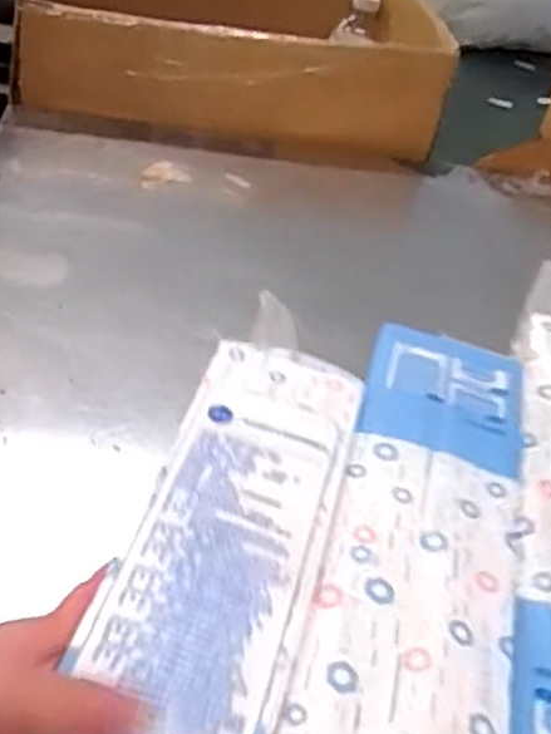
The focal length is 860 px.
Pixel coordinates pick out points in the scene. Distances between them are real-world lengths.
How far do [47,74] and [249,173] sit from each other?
0.864ft

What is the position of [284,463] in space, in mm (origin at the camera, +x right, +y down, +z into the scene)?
(3, 46, 432)

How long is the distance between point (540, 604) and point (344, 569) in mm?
87

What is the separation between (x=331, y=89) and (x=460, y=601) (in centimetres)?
69.0

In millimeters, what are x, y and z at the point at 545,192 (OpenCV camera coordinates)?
(300, -197, 983)

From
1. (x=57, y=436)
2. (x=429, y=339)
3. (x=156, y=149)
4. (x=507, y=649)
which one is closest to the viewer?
(x=507, y=649)

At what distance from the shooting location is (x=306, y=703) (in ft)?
1.158

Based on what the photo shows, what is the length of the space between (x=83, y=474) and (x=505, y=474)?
0.280m

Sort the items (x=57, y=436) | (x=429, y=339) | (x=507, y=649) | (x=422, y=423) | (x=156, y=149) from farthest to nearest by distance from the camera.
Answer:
1. (x=156, y=149)
2. (x=57, y=436)
3. (x=429, y=339)
4. (x=422, y=423)
5. (x=507, y=649)

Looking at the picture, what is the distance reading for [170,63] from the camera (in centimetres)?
91.3

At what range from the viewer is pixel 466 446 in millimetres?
467

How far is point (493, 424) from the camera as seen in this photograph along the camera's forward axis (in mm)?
482

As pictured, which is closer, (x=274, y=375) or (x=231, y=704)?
(x=231, y=704)

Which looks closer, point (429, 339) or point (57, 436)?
point (429, 339)

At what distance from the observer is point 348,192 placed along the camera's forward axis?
91.1 cm

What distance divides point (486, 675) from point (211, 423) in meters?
0.163

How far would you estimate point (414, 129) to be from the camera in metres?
0.999

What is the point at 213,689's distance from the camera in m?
0.346

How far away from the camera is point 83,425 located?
24.28 inches

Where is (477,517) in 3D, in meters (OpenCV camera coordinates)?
(0.094, 0.069, 0.433)

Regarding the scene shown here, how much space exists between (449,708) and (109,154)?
0.683m

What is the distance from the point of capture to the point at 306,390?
0.474 metres
